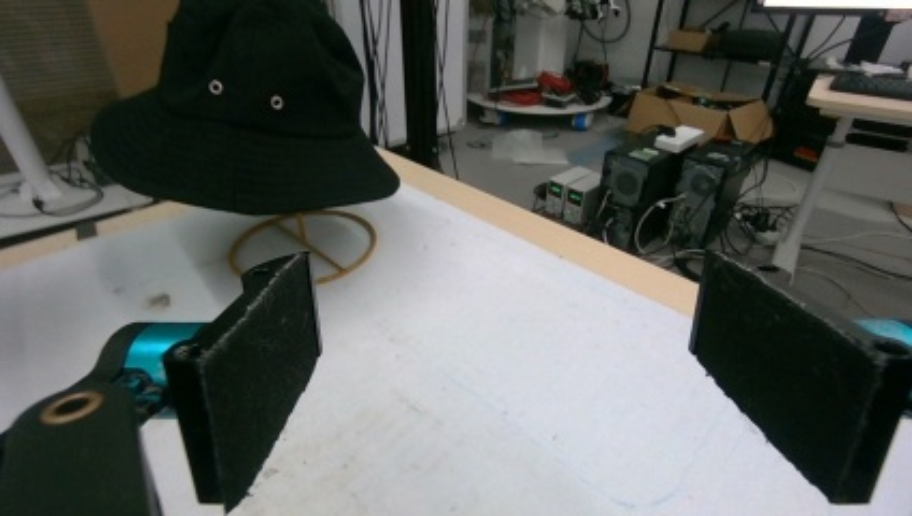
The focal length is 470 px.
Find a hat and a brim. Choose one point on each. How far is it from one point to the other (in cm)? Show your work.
Hat: at (239, 140), depth ≈ 35.9 cm
Brim: at (207, 164), depth ≈ 35.0 cm
Offset across the image ≈ 2.8 cm
Depth offset = 35.9 − 35.0 = 0.9 cm
Straight-line distance = √(offset across the image² + depth offset²) = √(2.8² + 0.9²) = 2.9 cm
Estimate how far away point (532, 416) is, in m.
0.333
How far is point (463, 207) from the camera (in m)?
0.631
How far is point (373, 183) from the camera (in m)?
0.414
